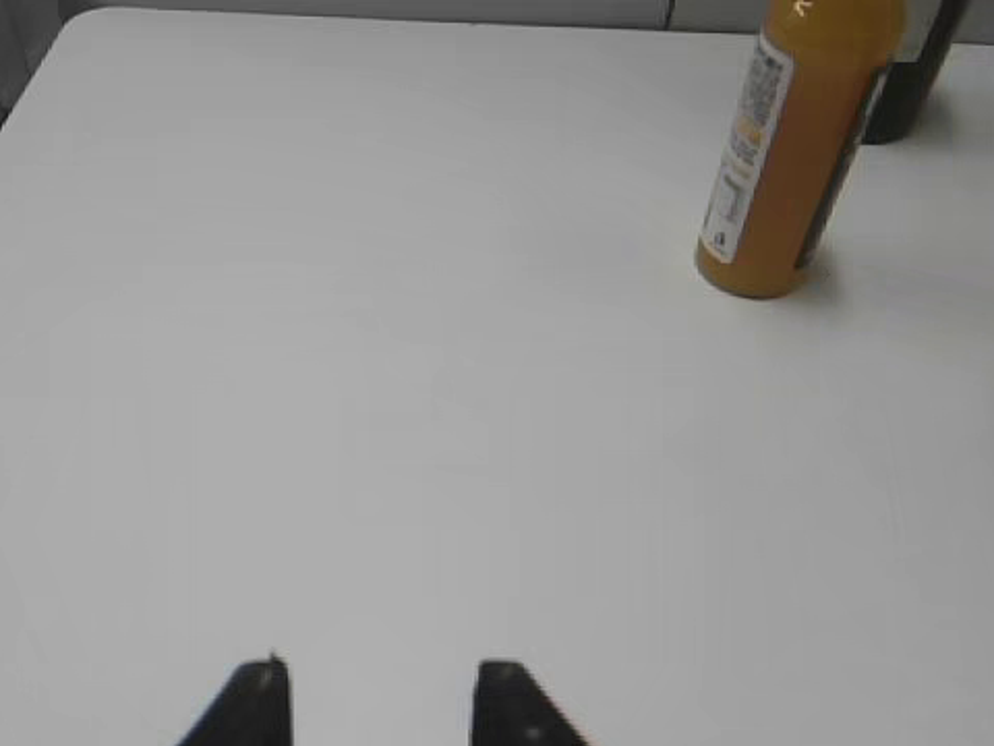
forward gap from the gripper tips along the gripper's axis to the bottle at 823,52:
0.34 m
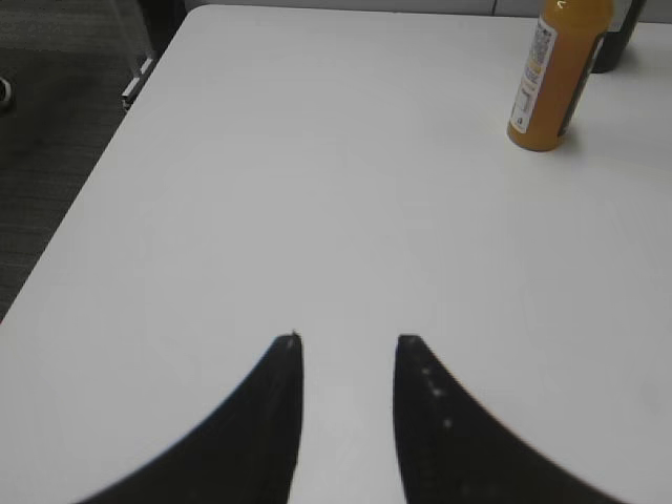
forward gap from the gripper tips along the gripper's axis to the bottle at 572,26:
0.34 m
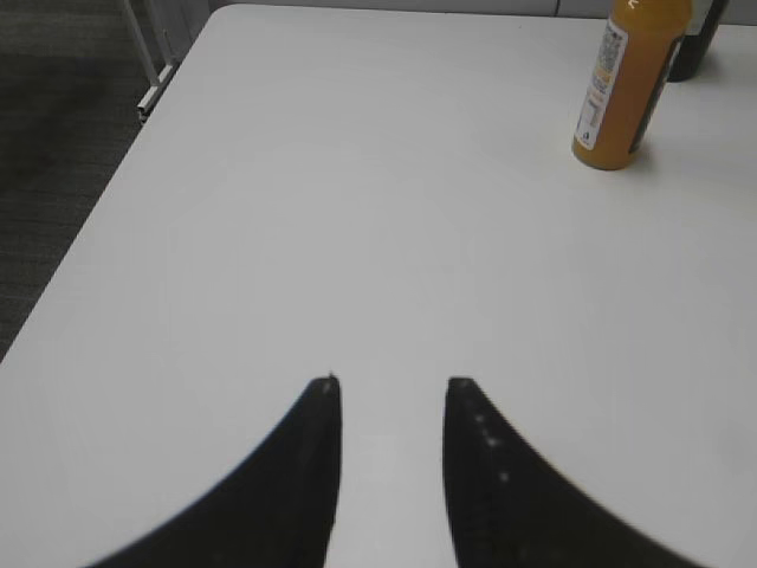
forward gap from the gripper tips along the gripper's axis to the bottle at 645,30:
0.34 m
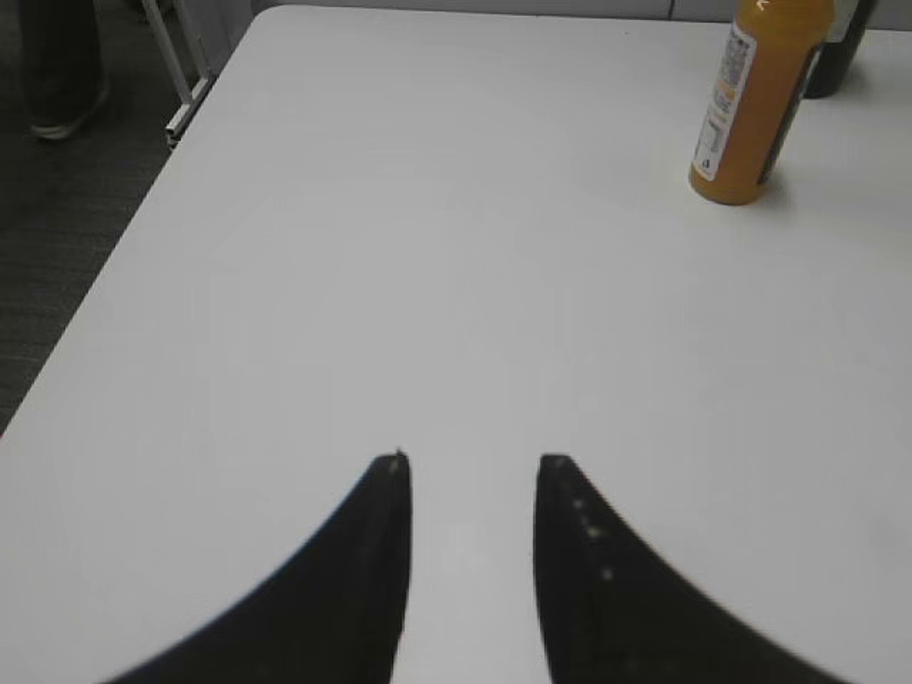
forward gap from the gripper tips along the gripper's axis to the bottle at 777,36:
0.34 m
